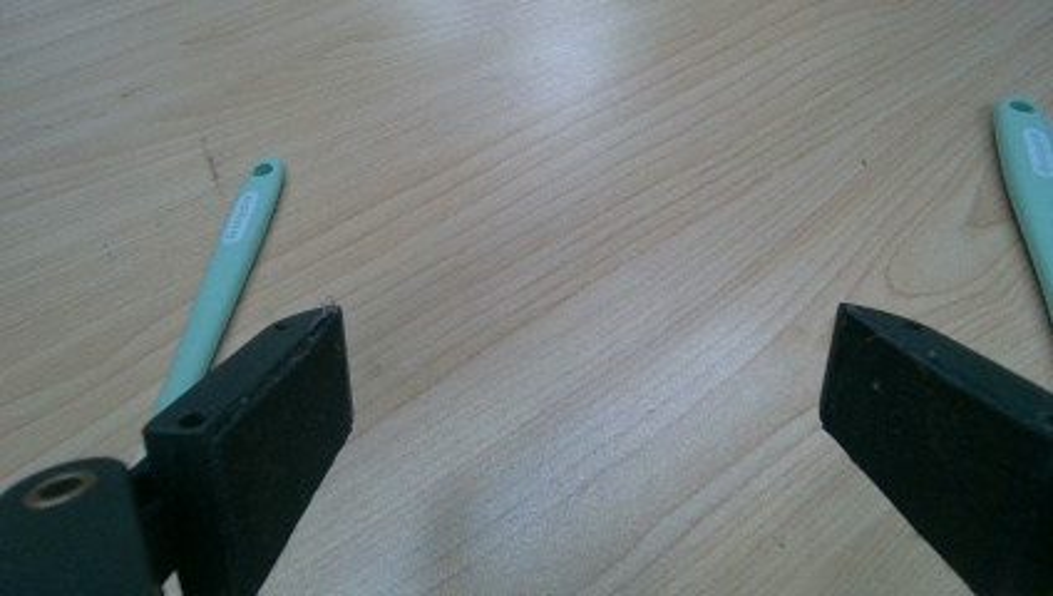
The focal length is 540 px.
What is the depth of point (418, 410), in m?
0.15
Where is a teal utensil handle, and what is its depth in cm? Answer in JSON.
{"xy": [242, 232], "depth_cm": 18.4}
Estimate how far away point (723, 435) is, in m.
0.14
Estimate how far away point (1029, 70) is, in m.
0.21
